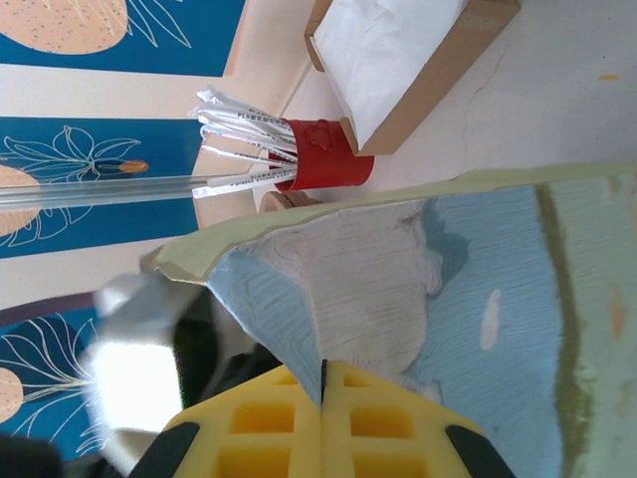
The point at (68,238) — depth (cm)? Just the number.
84.8
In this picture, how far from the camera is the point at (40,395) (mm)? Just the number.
749
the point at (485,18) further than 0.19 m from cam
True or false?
True.
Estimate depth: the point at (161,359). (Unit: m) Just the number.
0.130
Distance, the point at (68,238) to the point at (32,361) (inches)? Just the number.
10.2
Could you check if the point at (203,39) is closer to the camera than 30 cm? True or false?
False.
